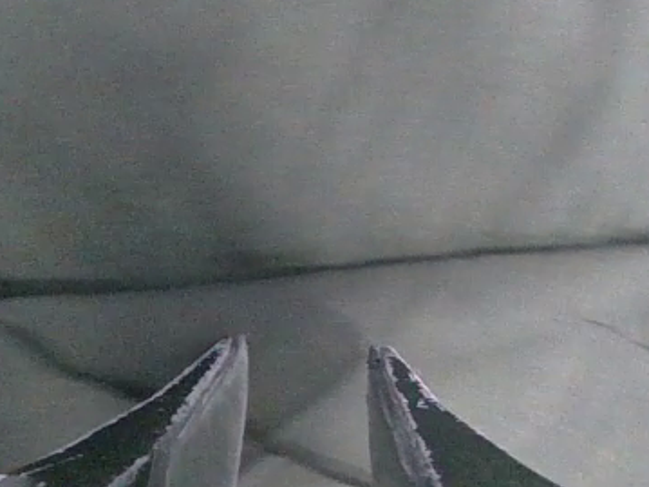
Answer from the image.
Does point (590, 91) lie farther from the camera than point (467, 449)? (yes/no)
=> yes
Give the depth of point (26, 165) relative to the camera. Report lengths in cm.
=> 14.2 cm
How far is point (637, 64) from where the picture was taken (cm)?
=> 20.7 cm
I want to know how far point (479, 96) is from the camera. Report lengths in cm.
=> 18.6 cm
